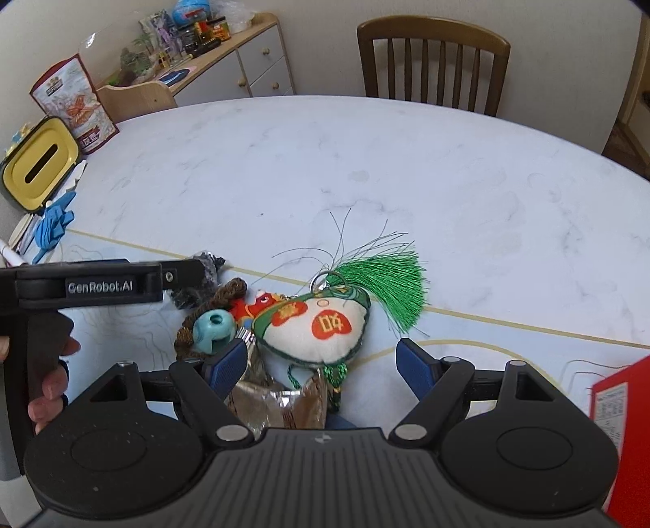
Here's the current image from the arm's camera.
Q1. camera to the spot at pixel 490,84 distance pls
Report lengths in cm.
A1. The spot at pixel 490,84 lies at roughly 68.0 cm from the camera.

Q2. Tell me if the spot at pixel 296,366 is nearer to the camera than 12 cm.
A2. No

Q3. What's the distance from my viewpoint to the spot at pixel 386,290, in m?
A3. The spot at pixel 386,290 lies at roughly 0.225 m from the camera.

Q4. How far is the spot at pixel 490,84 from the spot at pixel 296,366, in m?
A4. The spot at pixel 490,84 and the spot at pixel 296,366 are 0.952 m apart.

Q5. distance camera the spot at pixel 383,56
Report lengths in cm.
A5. The spot at pixel 383,56 sits 75.2 cm from the camera.

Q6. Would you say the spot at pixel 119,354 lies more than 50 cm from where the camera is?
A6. No

